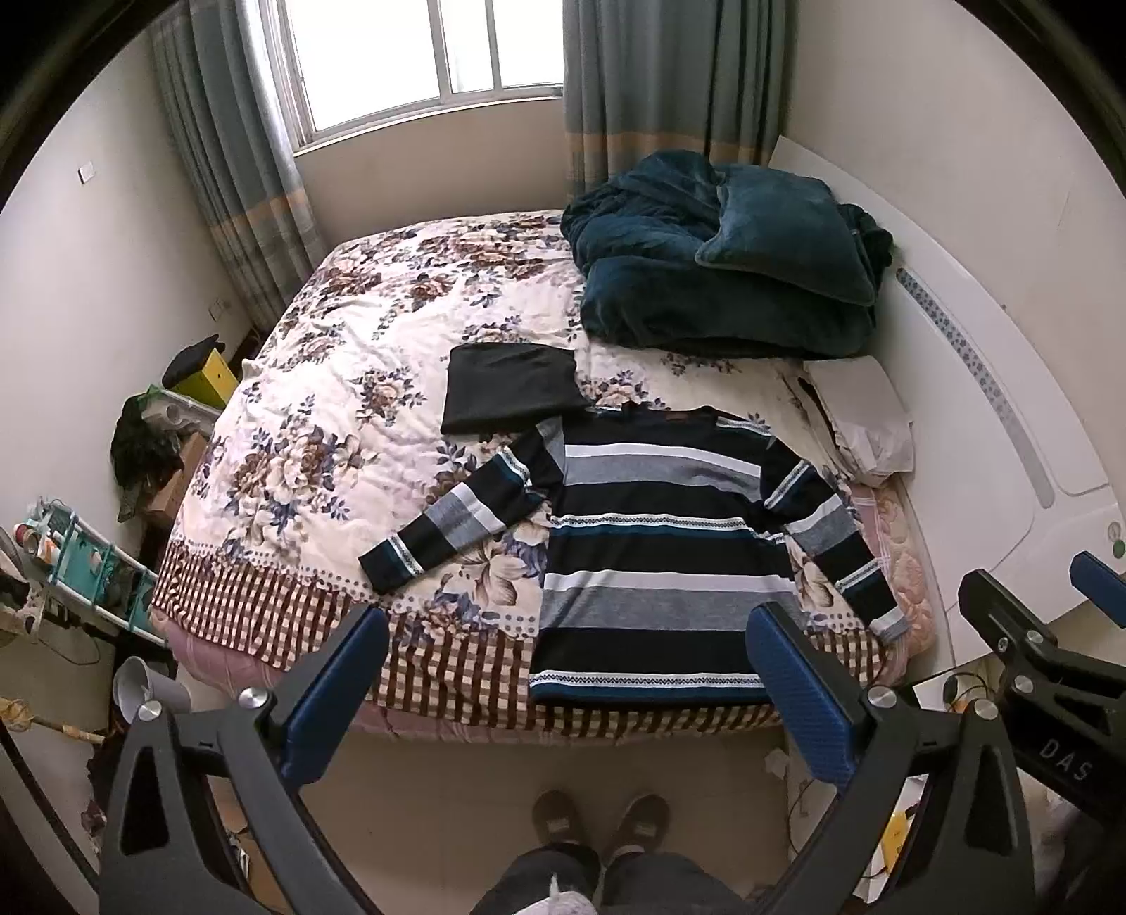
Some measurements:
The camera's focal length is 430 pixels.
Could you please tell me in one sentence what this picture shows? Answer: The picture shows a bedroom seen from above, with clothing laid out on a flower-patterned bed and gripper jaws in the foreground.
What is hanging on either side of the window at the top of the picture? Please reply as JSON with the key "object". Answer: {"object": "curtains"}
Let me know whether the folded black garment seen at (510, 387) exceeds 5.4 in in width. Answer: yes
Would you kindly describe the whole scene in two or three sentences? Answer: A bed with a floral and checked cover stands in a room with pale walls, a bright window and grey-blue curtains. On it are a spread-out striped sweater, a folded dark cloth and a heap of dark teal bedding. Someone's legs and shoes show at the bottom, between dark gripper parts with blue pads.
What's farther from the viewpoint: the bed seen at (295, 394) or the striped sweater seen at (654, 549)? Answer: bed
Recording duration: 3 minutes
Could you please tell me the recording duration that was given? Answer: The recording duration given is 3 minutes.
